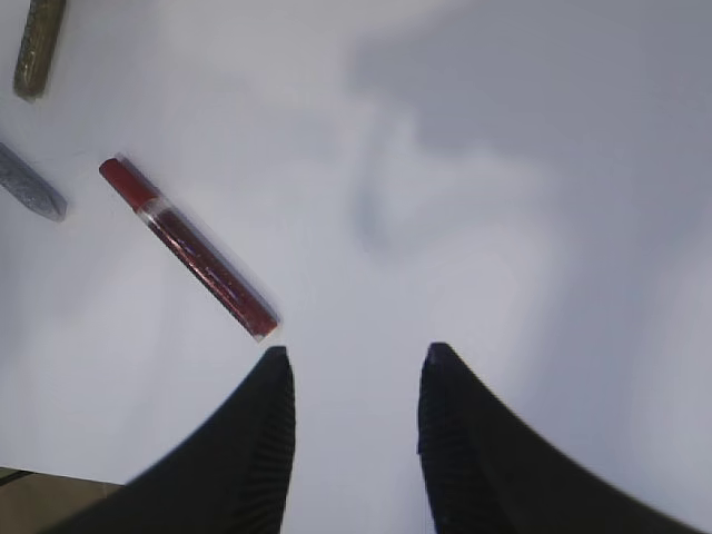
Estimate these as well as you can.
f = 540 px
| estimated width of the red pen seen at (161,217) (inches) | 0.6 |
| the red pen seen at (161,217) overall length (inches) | 5.1 |
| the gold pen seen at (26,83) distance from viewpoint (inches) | 12.1 |
